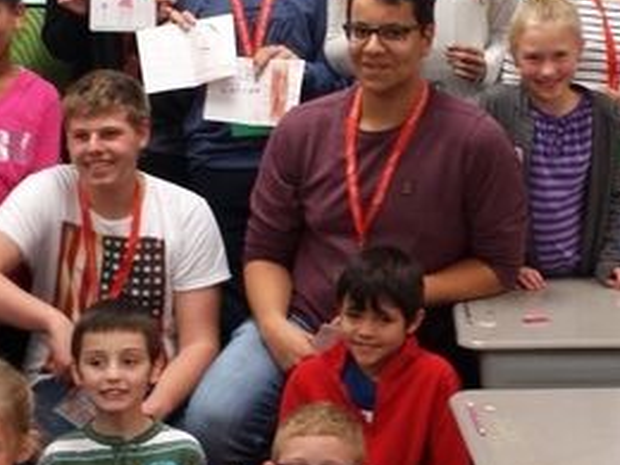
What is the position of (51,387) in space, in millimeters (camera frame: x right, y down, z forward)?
(-532, 319, 3215)

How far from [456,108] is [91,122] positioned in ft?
2.51

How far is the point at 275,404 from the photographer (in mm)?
3235

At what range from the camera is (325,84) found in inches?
149

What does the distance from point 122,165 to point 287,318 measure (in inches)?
18.8

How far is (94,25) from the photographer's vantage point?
3.82 meters

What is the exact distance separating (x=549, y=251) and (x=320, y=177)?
578mm

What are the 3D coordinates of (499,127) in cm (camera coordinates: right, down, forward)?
(41, -22, 336)

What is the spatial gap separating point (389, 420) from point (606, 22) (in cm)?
131

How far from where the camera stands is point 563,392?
2.77m

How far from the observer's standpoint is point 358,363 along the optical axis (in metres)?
2.97

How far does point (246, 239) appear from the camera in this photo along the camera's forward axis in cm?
342

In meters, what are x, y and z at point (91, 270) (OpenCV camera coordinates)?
(-0.46, 0.08, 3.30)

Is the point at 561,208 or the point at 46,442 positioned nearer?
the point at 46,442

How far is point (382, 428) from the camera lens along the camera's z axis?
2934 millimetres

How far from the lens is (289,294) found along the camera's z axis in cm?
337

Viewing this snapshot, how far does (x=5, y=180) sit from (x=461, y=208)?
1.09 meters

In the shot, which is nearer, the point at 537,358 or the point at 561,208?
the point at 537,358

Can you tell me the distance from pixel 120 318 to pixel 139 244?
18.4 inches

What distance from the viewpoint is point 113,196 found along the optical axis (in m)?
3.29
